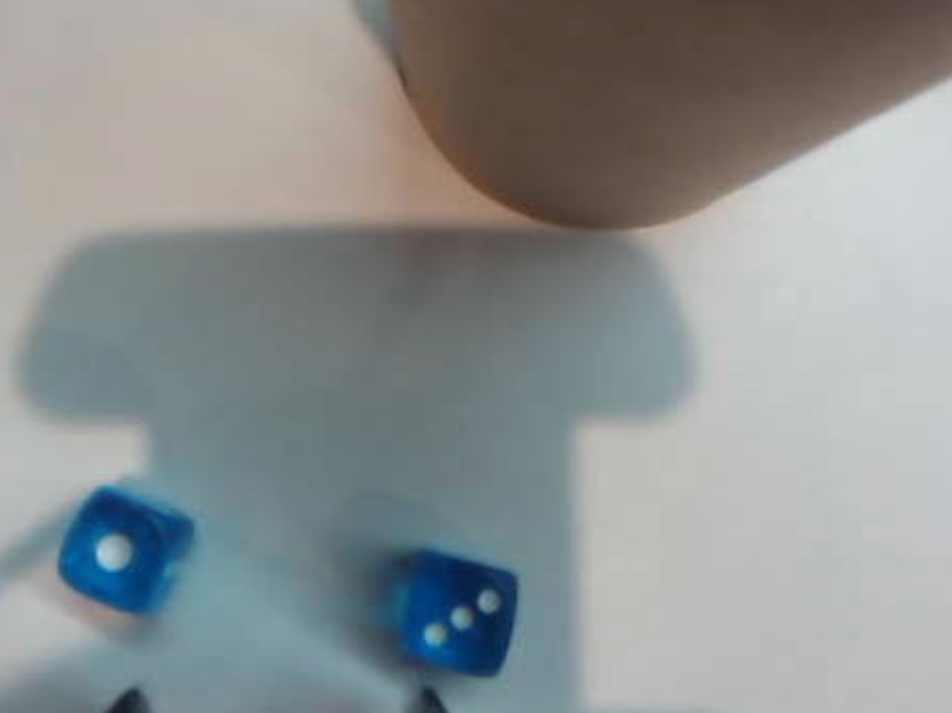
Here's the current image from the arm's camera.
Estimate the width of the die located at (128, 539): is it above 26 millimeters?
no

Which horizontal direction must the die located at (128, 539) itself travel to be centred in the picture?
right

